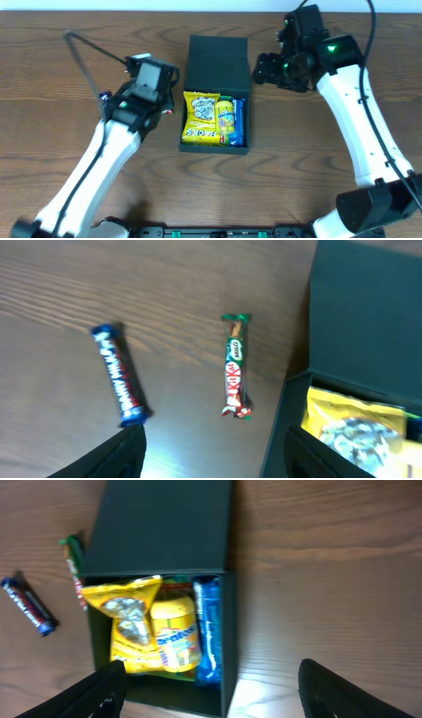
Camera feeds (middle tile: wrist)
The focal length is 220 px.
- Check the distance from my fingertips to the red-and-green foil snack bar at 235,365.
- 17.7 centimeters
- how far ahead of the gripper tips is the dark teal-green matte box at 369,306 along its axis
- 22.0 centimeters
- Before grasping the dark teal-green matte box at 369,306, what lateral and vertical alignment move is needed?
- 21.3 centimeters right / 1.0 centimeters up
